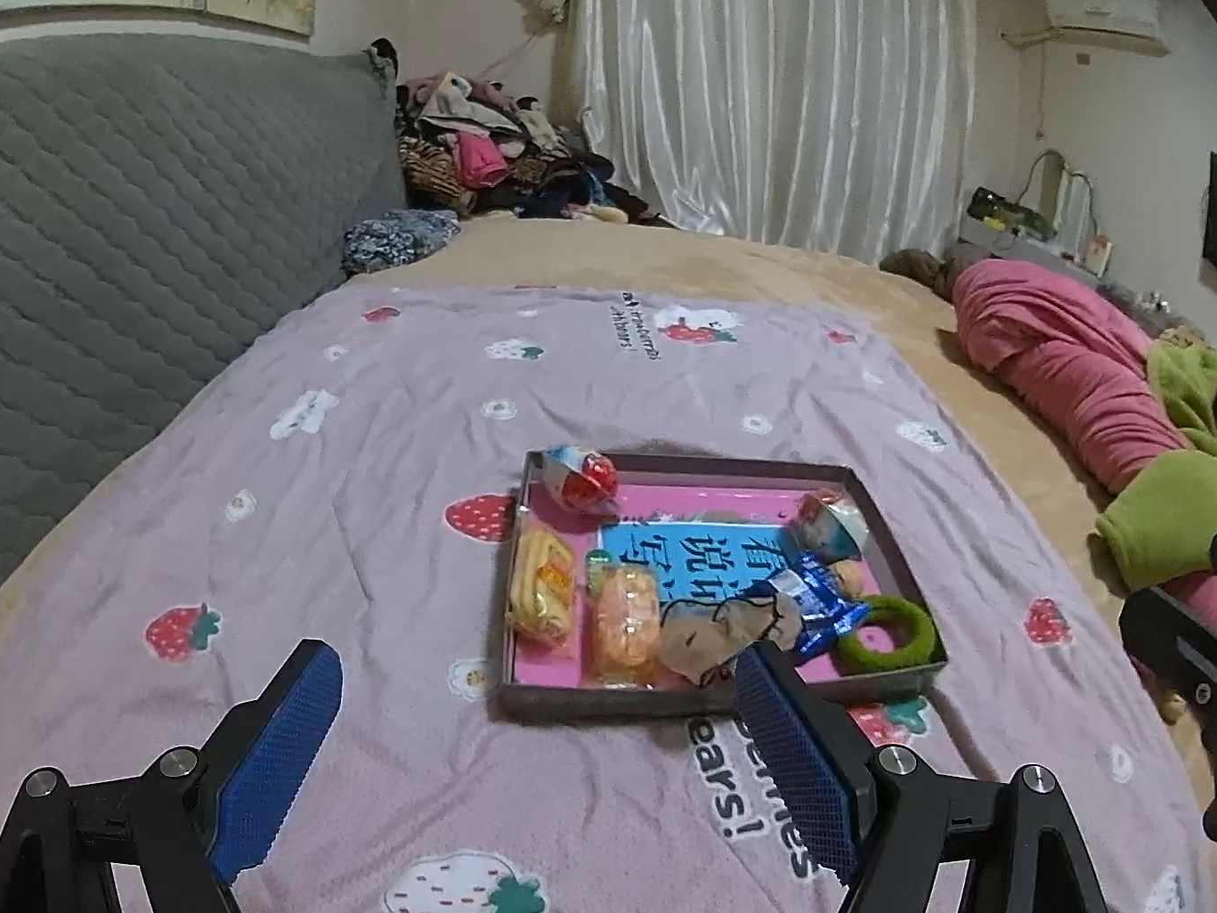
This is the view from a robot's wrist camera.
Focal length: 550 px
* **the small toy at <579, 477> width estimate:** 6 centimetres
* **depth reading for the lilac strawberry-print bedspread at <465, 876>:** 22 centimetres
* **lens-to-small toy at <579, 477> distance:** 42 centimetres
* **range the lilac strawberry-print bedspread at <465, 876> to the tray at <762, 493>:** 39 centimetres
